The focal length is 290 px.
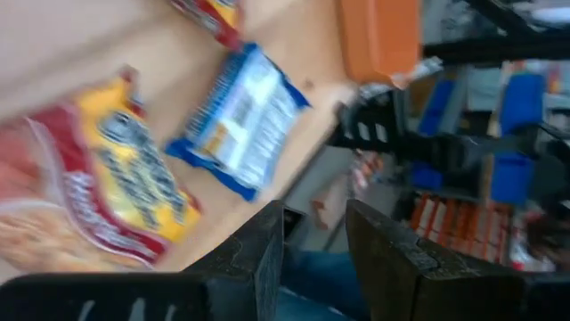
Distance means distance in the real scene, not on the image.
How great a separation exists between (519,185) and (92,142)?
2.504 metres

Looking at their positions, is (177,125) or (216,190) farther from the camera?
(216,190)

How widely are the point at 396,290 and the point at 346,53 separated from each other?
1.411 feet

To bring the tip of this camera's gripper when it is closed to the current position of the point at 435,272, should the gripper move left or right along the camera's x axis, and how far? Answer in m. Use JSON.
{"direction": "right", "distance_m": 0.019}

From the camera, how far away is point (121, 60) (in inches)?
7.78

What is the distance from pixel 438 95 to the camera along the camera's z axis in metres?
2.585

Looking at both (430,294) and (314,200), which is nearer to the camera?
(430,294)

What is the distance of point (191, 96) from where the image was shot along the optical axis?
245mm

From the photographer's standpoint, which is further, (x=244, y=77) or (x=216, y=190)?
(x=216, y=190)

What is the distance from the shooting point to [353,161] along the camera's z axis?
2312 millimetres

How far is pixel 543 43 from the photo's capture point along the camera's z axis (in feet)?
1.383

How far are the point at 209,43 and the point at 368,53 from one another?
253 millimetres

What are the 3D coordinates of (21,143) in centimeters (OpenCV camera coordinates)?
(-12.7, -1.0, 13.6)

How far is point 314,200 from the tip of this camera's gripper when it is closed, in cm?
184.8

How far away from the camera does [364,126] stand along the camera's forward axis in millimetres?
687

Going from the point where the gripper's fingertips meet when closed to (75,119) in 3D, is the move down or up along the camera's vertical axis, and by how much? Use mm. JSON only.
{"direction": "up", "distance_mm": 42}

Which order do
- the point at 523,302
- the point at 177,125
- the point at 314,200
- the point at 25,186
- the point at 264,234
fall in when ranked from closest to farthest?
the point at 523,302, the point at 264,234, the point at 25,186, the point at 177,125, the point at 314,200

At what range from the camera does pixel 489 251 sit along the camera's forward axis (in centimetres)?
285.3

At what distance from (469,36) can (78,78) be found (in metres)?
0.557

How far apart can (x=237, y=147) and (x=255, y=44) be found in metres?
0.095

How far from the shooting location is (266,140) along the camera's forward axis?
288 millimetres

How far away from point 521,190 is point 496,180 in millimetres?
154

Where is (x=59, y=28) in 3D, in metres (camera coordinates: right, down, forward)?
(-0.135, -0.079, 0.168)

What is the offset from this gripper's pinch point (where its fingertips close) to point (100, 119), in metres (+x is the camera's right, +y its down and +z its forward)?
(-0.117, -0.044, 0.054)

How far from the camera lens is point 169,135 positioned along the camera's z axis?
234 millimetres

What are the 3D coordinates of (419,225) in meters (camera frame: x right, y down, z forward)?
(1.540, 0.717, 3.338)

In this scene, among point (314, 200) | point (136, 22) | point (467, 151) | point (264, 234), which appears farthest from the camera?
point (314, 200)
